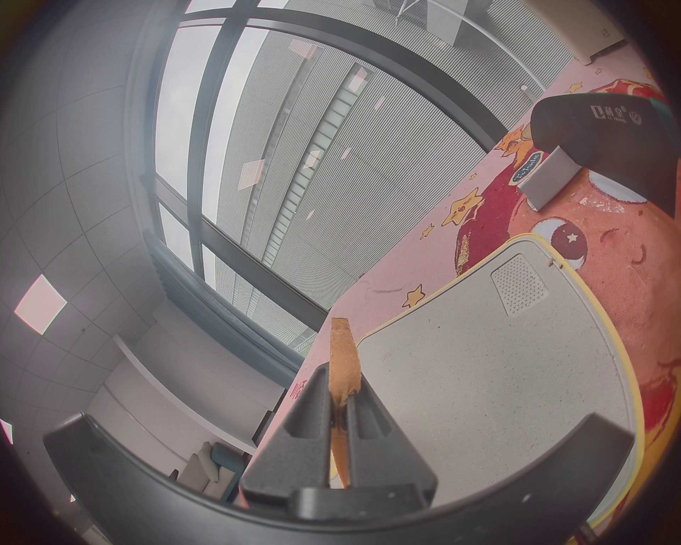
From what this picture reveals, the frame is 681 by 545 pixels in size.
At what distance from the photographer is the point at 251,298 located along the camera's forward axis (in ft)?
5.914

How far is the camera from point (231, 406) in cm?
230.8

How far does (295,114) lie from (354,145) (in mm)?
320

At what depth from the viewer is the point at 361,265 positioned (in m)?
1.060

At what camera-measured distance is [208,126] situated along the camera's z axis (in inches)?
31.04

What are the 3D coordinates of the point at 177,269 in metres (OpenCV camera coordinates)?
(-1.694, -0.033, 1.569)

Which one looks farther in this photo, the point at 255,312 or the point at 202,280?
the point at 255,312

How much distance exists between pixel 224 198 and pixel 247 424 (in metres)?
3.283

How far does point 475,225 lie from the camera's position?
0.192m

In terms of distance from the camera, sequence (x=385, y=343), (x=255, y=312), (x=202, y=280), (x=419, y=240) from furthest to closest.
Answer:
(x=255, y=312)
(x=202, y=280)
(x=419, y=240)
(x=385, y=343)

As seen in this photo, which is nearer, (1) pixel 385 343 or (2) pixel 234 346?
(1) pixel 385 343

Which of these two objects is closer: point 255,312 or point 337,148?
point 337,148

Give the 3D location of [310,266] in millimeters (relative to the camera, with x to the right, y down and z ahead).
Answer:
(-183, -39, 1222)

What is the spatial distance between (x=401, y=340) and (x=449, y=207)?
25.4 centimetres

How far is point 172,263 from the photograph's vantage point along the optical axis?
156.1 centimetres

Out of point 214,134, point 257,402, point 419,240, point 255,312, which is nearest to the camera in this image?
point 419,240

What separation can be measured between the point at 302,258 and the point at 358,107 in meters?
0.892

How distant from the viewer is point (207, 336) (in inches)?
102.77

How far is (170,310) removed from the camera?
2.505m

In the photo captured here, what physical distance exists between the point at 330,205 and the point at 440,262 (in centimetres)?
77.4

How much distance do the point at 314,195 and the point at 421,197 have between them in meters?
0.513

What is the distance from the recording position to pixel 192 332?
2.525m

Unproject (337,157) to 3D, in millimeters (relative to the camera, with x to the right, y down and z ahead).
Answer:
(-3, -511, 742)
